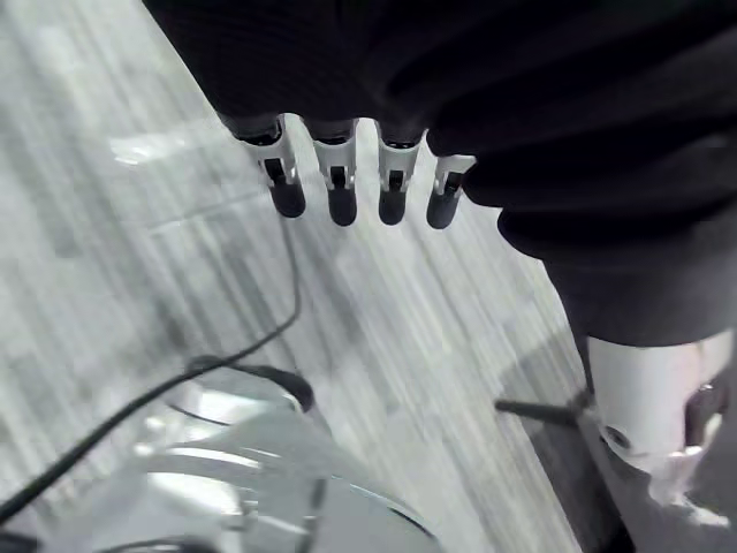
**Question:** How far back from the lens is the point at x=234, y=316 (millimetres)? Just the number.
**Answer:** 537

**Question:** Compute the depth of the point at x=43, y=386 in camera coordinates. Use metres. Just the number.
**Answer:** 0.443

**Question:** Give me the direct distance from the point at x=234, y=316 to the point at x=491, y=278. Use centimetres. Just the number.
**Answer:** 50.5

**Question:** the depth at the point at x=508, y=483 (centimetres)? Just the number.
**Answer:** 68.4

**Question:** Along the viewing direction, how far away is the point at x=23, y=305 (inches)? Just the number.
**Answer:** 17.5

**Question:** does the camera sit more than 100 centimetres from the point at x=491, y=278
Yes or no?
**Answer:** No.

